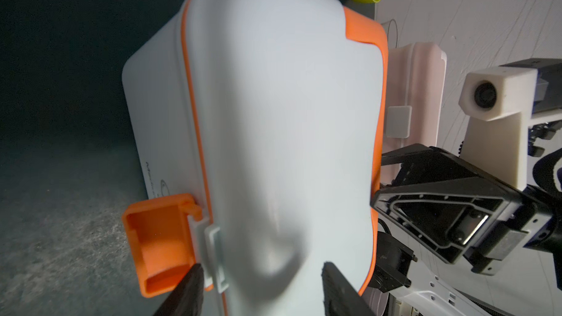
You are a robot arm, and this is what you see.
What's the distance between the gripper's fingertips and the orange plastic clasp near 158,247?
5.6 cm.
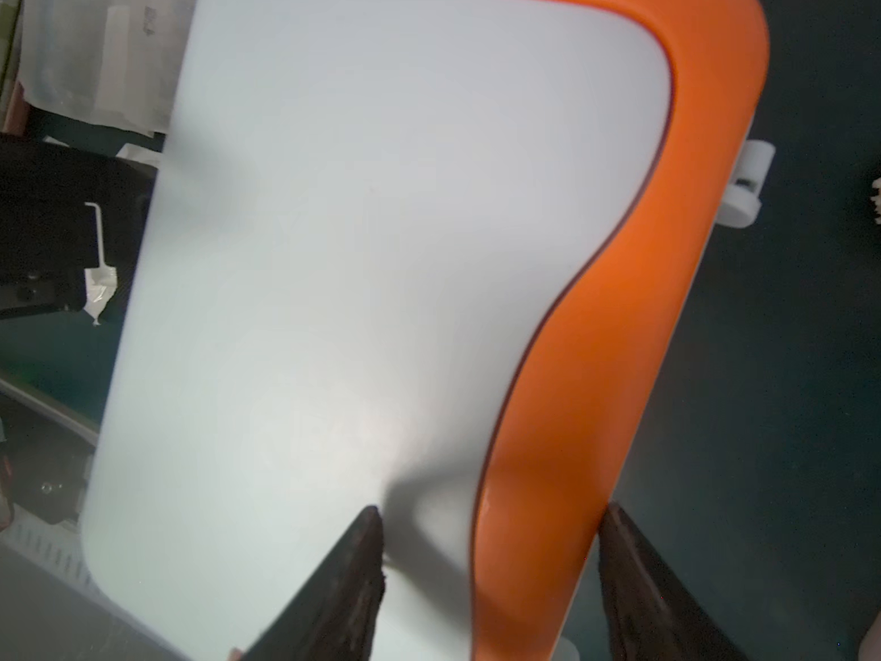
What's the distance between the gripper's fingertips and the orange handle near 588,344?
5.2 cm.
